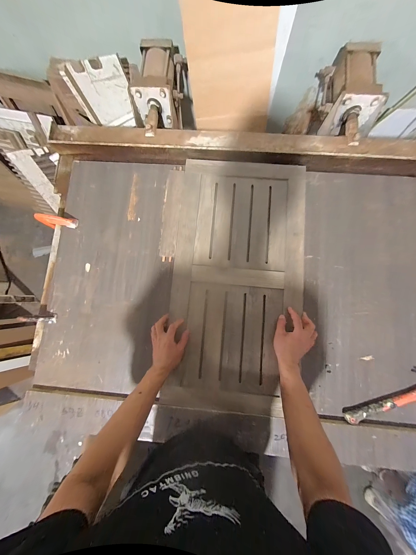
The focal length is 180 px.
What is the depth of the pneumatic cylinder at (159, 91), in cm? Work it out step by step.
Opposite edges: (147, 39), (153, 132)
Actual size ≈ 34.0 cm
Size in the image = sqrt((153 - 147)^2 + (132 - 39)^2) = 93 px
Distance = focal length * actual size / size in the image = 180 * 34.0 / 93 = 65.8 cm
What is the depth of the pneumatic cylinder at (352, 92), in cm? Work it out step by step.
Opposite edges: (352, 42), (352, 143)
Actual size ≈ 35.1 cm
Size in the image = 143 - 42 = 101 px
Distance = focal length * actual size / size in the image = 180 * 35.1 / 101 = 62.6 cm
